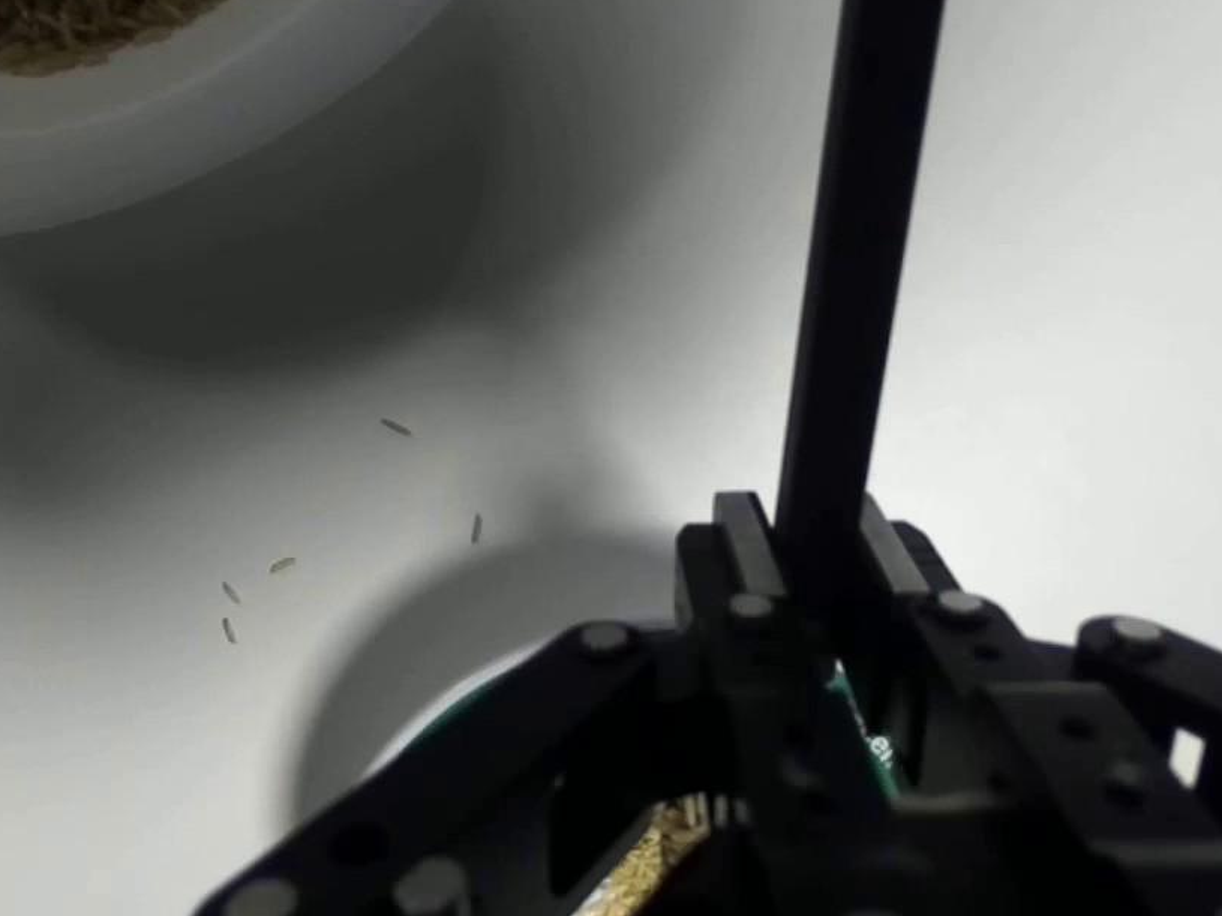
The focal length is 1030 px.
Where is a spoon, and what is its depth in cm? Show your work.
Position in the image: (864, 227)
Opposite edges: (810, 246), (903, 259)
Size in pixels = √((903 − 810)² + (259 − 246)²) = 94 px
Actual size ≈ 1.2 cm
Distance from the camera = focal length × actual size / size in pixels = 1030 × 1.2 / 94 = 13.1 cm
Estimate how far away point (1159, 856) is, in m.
0.078
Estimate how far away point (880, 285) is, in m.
0.136
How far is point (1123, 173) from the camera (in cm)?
27.7
